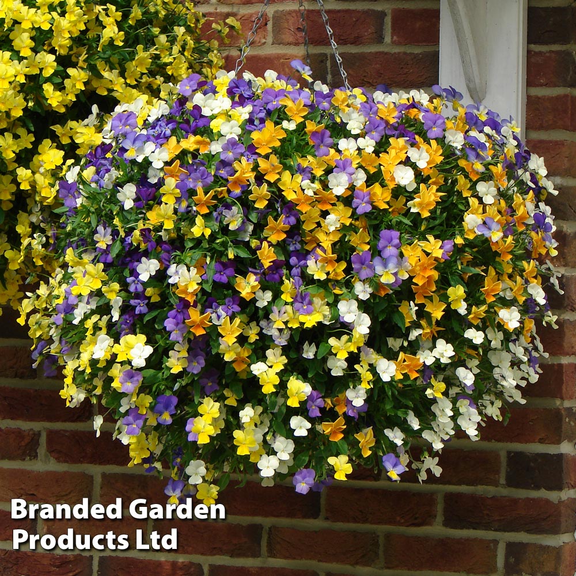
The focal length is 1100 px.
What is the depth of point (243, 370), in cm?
163.7
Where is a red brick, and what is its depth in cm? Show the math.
Position in the image: (323, 546)
Endpoints: (268, 541), (377, 549)
Size in pixels = √((377 - 268)² + (549 - 541)²) = 109 px
True size ≈ 21.3 cm
Distance from the camera = focal length × true size / size in pixels = 1100 × 21.3 / 109 = 215.0 cm
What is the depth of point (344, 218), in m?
1.622
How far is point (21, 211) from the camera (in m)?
1.868
